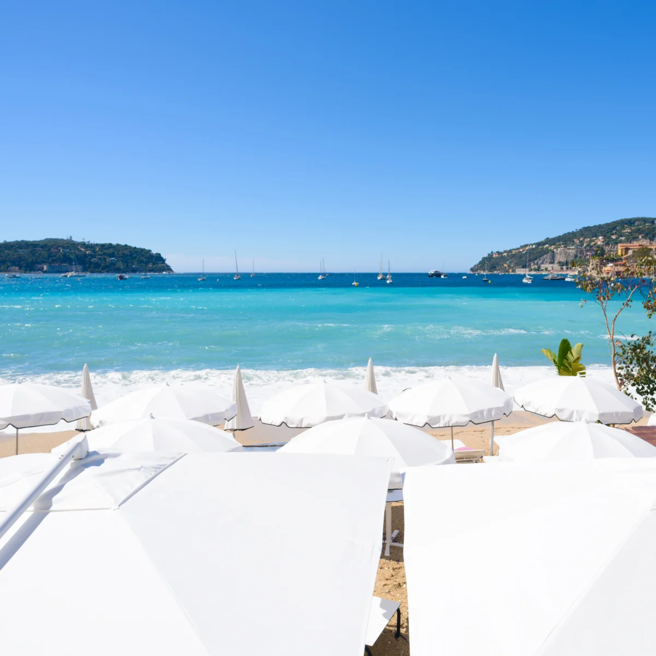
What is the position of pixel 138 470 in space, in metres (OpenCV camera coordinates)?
(-0.97, 0.73, 2.39)

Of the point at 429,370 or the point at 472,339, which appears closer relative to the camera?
the point at 429,370

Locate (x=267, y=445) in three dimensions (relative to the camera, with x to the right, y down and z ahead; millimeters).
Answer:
(-1071, 2079, 8336)

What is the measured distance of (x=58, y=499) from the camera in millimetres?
2029

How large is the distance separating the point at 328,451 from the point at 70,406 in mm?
4298

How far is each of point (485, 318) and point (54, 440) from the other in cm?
3047

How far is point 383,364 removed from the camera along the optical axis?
18.9 metres

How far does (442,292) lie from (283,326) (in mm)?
48357

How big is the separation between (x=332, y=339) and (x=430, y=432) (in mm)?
15196

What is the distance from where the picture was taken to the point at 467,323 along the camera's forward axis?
31734 millimetres

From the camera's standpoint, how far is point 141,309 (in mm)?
43344

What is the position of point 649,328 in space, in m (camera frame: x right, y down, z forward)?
(19.70, 0.05, 28.84)

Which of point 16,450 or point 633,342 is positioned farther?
point 633,342

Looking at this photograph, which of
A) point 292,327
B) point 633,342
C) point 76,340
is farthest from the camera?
point 292,327

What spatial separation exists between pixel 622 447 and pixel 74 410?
276 inches

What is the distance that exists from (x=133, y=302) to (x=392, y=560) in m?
51.9

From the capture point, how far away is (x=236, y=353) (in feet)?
69.4

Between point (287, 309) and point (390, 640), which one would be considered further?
point (287, 309)

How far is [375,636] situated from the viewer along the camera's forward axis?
3.34 metres

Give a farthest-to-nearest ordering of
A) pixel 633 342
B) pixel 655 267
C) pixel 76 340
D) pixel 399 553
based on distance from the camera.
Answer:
pixel 76 340
pixel 633 342
pixel 655 267
pixel 399 553

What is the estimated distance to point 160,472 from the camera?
2.46 m

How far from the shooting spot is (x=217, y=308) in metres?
45.2

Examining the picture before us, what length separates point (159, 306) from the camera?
1854 inches
